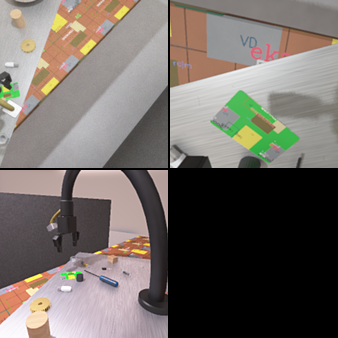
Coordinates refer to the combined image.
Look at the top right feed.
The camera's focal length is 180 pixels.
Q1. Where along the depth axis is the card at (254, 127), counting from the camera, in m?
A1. 0.20 m

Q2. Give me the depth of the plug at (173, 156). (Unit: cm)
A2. 22 cm

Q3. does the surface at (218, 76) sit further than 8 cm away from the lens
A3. yes

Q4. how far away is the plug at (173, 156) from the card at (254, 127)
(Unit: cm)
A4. 10 cm

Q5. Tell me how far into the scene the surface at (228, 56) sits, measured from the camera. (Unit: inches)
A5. 7 in

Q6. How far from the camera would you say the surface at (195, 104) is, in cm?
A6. 20 cm

